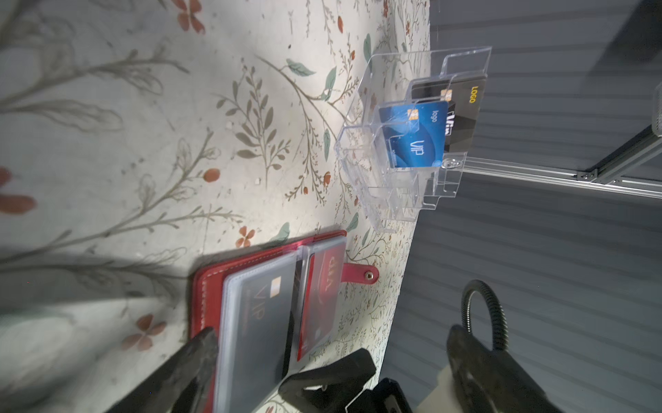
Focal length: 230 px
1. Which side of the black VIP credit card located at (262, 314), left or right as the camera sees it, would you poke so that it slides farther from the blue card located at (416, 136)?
right
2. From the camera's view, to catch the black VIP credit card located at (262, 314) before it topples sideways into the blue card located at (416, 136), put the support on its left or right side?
right
